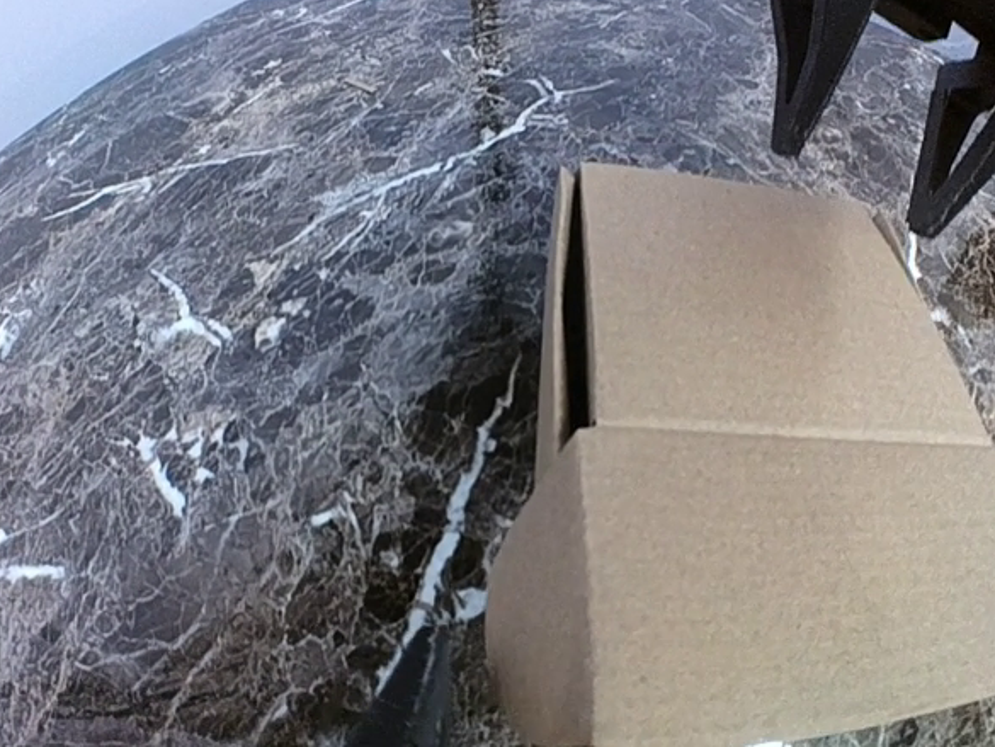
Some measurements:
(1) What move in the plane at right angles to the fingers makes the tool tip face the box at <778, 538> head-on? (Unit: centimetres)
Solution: right 4.3 cm, then up 2.3 cm
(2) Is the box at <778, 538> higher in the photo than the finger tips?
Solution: yes
